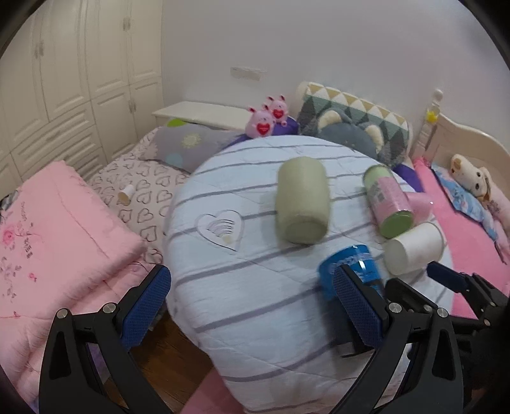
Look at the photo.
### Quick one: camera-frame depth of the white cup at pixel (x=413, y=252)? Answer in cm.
18.4 cm

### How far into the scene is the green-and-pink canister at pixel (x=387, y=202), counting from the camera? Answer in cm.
25.3 cm

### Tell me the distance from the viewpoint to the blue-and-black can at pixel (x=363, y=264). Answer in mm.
162 mm

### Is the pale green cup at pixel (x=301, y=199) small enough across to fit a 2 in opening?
no

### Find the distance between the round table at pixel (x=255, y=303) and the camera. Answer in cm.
18.8 cm

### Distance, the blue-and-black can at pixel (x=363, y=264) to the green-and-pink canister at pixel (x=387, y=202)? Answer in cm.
15.3 cm

